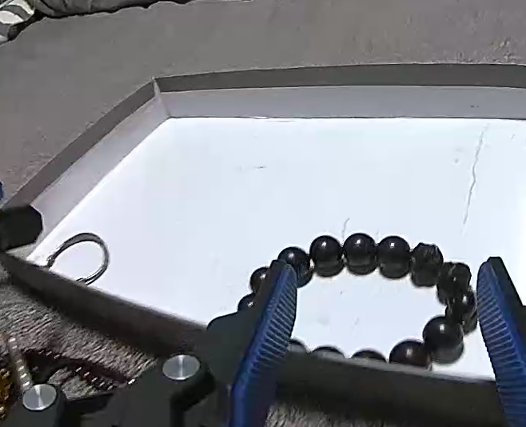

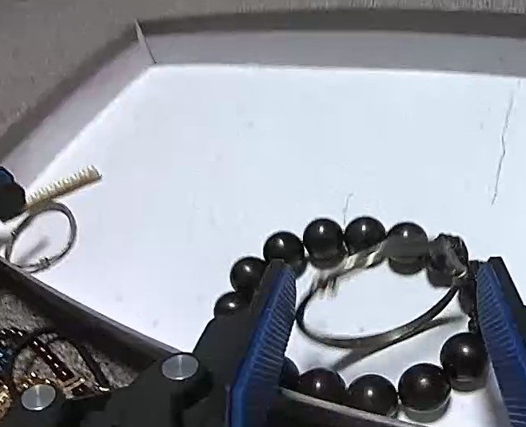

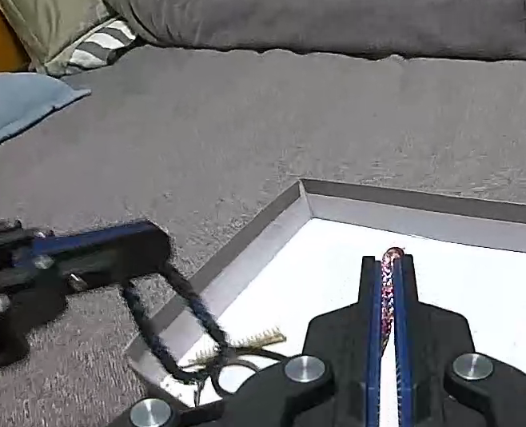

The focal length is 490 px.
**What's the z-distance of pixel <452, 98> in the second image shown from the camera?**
Maybe 8.6 inches.

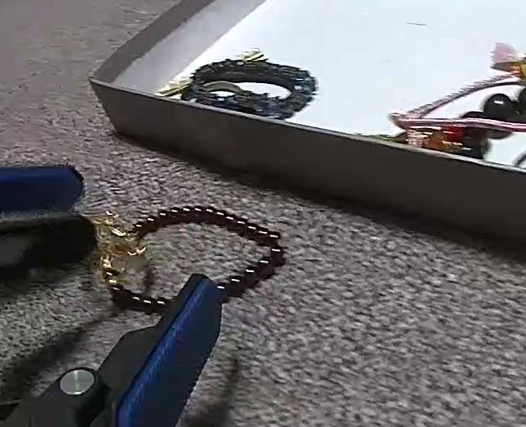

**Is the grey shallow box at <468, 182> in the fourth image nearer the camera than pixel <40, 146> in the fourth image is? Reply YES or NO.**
YES

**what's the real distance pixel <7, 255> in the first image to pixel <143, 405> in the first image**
Estimated: 8.2 inches.

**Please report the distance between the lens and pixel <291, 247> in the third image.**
Close to 14.4 inches.

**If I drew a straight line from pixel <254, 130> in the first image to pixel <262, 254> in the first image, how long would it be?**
Looks like 4.8 inches.

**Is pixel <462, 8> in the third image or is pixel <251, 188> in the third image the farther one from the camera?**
Pixel <462, 8> in the third image is further away.

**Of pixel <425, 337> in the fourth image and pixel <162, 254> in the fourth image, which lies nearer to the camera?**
Pixel <425, 337> in the fourth image, I think.

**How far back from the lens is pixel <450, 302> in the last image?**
Approximately 5.4 inches.

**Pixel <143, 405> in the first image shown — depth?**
3.0 inches or so.

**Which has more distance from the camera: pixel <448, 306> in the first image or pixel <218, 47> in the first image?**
It's pixel <218, 47> in the first image.

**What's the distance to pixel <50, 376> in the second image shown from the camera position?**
It's roughly 6.8 inches from the lens.

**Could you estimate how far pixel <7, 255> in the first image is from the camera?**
Around 9.6 inches.

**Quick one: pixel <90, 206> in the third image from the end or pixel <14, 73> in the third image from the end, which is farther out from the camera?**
Looks like pixel <14, 73> in the third image from the end.

